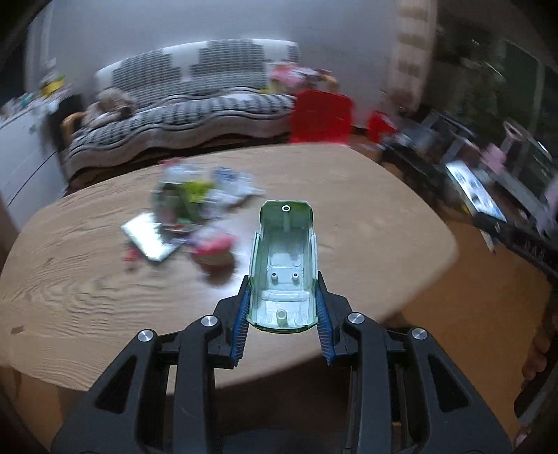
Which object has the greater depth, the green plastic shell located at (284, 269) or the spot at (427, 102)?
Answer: The spot at (427, 102)
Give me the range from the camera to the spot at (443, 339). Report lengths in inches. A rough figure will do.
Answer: About 23 inches
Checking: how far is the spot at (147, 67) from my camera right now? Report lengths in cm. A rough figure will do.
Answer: About 99 centimeters
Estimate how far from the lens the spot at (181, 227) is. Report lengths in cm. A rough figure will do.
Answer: About 32 centimeters
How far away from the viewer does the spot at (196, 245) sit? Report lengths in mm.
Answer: About 273 millimeters
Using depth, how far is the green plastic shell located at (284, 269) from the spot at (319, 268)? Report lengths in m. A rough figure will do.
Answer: About 0.19 meters
